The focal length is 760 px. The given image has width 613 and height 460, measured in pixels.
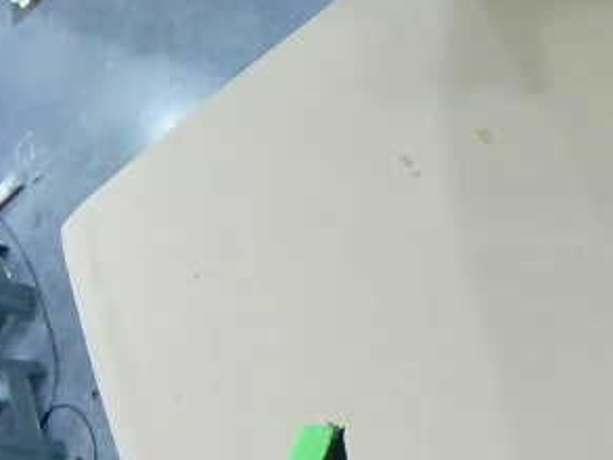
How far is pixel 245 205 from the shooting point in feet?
1.892

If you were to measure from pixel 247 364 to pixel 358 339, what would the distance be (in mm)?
90

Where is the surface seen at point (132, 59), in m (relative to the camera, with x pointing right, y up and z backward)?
(-0.514, 0.488, -2.134)

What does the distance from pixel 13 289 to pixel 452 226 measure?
69.53 inches

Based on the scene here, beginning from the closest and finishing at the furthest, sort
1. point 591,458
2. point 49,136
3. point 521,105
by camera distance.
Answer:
1. point 591,458
2. point 521,105
3. point 49,136

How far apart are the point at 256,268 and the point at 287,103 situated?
5.19 inches

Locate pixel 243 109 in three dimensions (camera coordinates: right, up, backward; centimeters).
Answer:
(-5.2, 9.7, -60.8)

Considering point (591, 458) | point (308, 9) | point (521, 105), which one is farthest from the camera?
point (308, 9)

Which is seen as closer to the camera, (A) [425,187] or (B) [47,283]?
(A) [425,187]

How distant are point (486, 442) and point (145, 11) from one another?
6.559ft

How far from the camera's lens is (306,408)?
0.500 metres

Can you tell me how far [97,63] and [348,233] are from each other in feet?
6.215

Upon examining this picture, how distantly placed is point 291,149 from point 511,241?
19.0 cm

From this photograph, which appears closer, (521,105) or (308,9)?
(521,105)

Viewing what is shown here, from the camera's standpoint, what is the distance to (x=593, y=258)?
1.398 feet

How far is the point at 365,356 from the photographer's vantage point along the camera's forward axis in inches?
19.22

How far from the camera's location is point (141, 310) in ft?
1.984

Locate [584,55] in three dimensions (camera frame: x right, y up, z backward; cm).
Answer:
(18.1, 11.5, -46.5)

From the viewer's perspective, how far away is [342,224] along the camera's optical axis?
52.7 cm

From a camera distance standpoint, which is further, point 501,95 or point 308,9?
point 308,9

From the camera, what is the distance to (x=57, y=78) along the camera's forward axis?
231.2 centimetres

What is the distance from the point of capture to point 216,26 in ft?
6.518

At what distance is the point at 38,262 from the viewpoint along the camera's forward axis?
208.7cm
